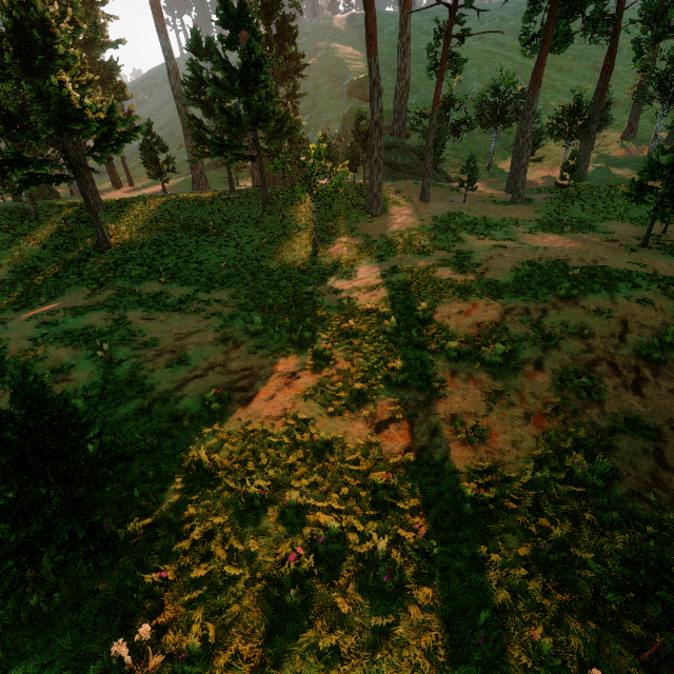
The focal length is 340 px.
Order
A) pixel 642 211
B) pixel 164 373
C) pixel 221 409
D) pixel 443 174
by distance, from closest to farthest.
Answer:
pixel 221 409
pixel 164 373
pixel 642 211
pixel 443 174

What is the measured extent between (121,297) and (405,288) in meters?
12.8

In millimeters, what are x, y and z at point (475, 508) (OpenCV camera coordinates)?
(2323, 2870, 5652)

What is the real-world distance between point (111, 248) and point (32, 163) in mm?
5210

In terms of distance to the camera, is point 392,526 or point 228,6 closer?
point 392,526

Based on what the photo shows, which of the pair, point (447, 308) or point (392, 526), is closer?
point (392, 526)

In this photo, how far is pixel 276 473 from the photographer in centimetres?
630

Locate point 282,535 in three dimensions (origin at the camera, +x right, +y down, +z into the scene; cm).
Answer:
(-85, 311, 527)

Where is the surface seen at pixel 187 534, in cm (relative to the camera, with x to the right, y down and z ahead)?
(-238, 315, 538)

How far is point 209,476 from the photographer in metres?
6.42

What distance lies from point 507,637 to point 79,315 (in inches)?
645

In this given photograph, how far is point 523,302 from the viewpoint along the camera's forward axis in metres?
11.6

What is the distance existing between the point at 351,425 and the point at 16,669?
18.7 ft

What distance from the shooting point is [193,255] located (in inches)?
753

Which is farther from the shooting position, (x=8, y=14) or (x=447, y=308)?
(x=8, y=14)

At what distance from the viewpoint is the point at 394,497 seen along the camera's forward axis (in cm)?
584

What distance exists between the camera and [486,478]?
6.06 m

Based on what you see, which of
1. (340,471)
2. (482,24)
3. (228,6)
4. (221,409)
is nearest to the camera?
(340,471)

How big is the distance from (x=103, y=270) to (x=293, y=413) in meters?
16.0

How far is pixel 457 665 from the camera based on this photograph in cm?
386

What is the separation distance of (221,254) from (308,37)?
289 ft

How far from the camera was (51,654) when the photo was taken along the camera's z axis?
4152 millimetres

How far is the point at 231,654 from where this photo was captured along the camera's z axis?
4039mm
